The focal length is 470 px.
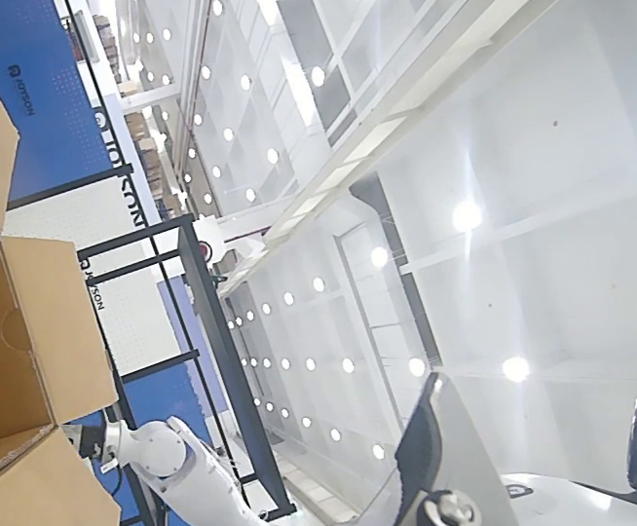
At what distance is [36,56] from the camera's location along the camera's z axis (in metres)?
3.052

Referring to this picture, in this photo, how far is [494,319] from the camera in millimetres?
5515

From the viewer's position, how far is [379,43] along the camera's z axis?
18.455 ft

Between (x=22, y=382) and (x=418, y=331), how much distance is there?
6.056 meters

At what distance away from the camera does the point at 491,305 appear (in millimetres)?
5552

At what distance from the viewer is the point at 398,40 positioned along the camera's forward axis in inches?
214.82

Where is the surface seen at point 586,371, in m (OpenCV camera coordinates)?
(2.440, 1.012, 4.775)

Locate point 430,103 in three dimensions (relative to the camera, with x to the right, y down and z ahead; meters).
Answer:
(1.187, -1.716, 5.951)

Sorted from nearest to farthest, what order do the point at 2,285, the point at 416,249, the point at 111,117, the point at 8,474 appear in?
the point at 8,474 < the point at 2,285 < the point at 111,117 < the point at 416,249

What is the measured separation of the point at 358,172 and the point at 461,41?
1933 mm

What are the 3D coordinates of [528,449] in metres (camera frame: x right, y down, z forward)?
(2.208, 1.955, 5.204)

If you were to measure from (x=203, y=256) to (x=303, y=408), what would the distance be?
22.983ft

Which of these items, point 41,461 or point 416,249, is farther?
point 416,249

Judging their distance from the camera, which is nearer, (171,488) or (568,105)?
(171,488)

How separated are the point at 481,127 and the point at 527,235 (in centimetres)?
123.0

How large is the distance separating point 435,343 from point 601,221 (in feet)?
6.970

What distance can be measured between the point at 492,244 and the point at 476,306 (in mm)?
686

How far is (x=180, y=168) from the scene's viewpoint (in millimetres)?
7407

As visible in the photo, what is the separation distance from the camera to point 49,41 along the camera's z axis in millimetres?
3103

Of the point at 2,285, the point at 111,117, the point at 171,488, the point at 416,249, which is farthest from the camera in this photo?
the point at 416,249

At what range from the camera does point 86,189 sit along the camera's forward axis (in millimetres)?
3000

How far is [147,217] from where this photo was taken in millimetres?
3115

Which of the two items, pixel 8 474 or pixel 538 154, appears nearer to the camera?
pixel 8 474
